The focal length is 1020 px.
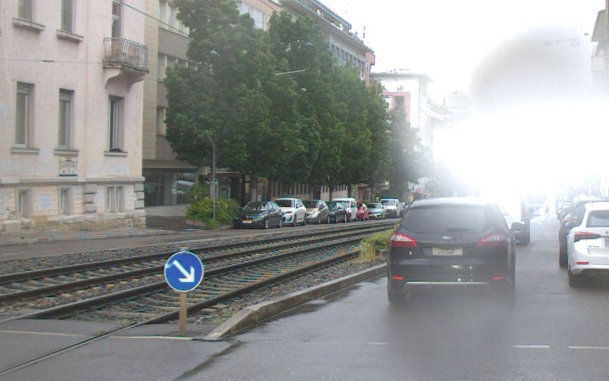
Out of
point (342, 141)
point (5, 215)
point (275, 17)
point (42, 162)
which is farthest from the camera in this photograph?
point (342, 141)

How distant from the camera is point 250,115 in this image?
56.5m

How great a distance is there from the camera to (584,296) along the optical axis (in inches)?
660

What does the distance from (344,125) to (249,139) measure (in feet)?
44.5

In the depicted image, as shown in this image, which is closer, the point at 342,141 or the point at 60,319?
the point at 60,319

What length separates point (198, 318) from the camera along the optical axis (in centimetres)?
1420

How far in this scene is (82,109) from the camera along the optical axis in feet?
138

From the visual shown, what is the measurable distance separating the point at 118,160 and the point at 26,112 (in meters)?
7.10

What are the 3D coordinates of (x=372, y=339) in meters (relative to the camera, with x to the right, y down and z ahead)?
(0.74, 1.54, 11.09)

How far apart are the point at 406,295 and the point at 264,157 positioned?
49.9 m

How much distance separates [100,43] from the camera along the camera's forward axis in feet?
142

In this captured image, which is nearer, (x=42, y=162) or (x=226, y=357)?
(x=226, y=357)

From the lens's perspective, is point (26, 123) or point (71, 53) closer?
point (26, 123)

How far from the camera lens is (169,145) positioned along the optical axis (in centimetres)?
6004

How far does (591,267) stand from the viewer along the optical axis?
16.8m

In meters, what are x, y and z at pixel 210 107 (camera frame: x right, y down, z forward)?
(-4.79, -4.08, 54.07)

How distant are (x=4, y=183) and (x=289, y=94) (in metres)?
26.8

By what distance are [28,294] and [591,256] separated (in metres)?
9.77

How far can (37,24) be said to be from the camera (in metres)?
38.6

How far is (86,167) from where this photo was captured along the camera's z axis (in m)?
42.5

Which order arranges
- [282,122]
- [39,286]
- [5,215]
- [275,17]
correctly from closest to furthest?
[39,286] < [5,215] < [282,122] < [275,17]

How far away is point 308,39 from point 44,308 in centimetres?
5818

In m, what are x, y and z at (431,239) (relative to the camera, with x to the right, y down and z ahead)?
(1.65, 0.61, 13.33)
